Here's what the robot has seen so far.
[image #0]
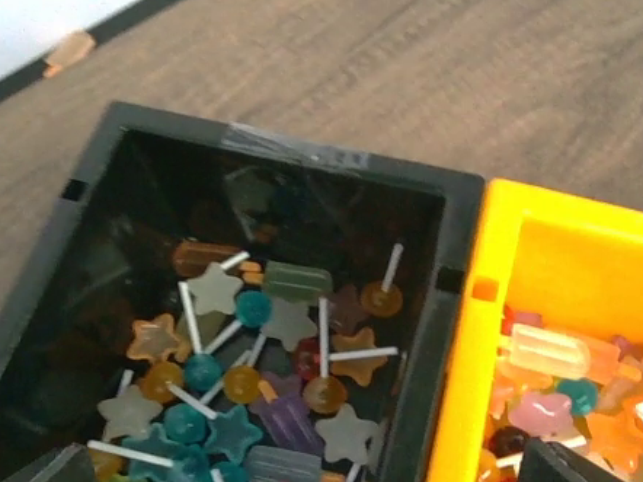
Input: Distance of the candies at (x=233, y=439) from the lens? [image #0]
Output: 19.9 centimeters.
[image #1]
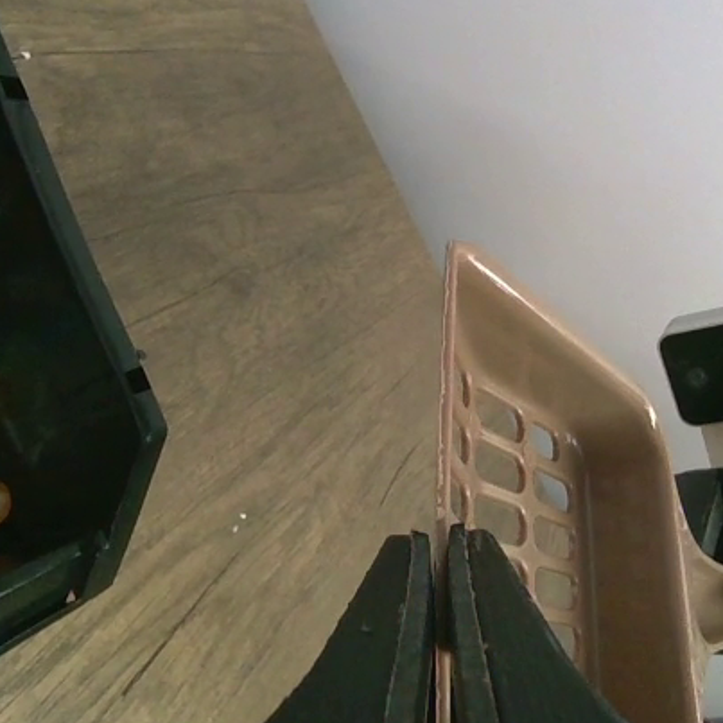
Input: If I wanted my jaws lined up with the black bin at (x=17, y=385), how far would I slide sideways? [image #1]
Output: Left: 12.9 centimeters.
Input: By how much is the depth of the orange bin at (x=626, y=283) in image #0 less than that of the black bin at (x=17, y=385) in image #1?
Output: 4.5 centimeters.
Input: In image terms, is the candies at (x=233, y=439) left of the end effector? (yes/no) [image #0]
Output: Yes.
